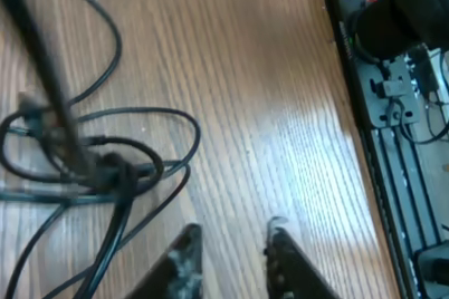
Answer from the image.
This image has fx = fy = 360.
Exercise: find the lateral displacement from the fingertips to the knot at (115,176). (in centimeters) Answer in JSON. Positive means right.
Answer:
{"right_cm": -10.4}
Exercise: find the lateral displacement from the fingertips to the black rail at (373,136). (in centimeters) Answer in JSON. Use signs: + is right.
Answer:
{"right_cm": 14.0}
